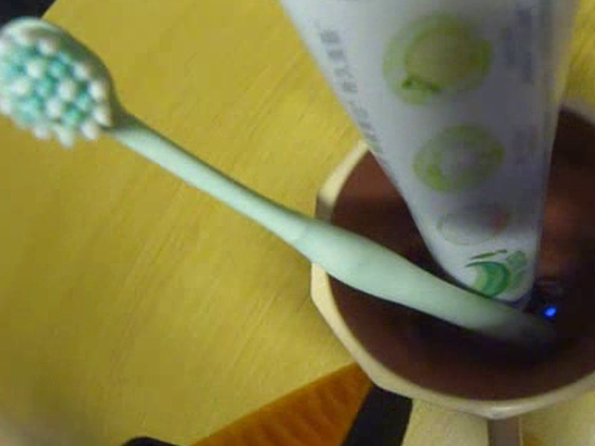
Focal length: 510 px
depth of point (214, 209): 10.1 in
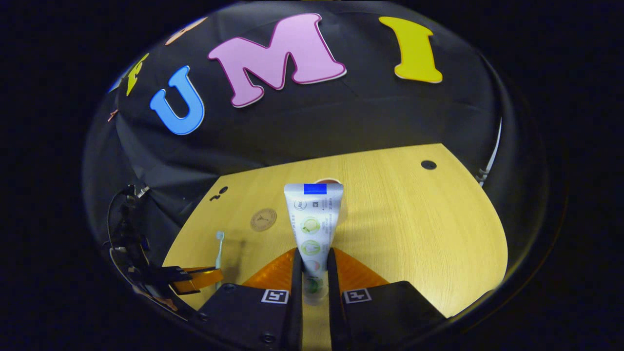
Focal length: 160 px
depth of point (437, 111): 14.4 in
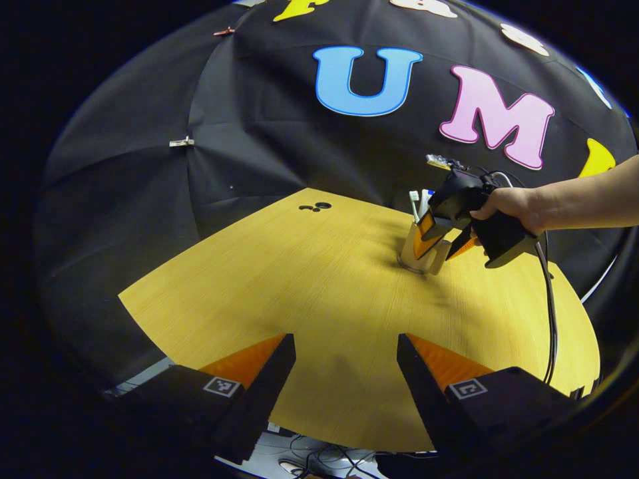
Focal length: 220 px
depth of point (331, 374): 8.3 in
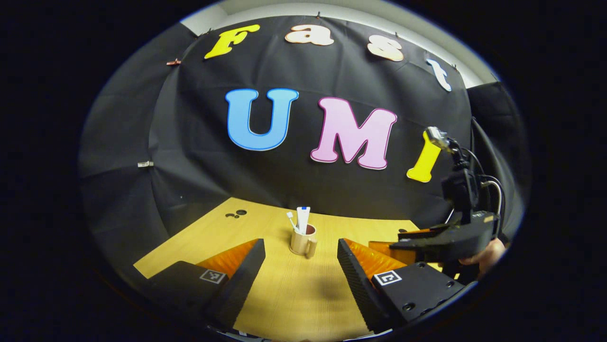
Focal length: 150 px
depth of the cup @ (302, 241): 18.1 in
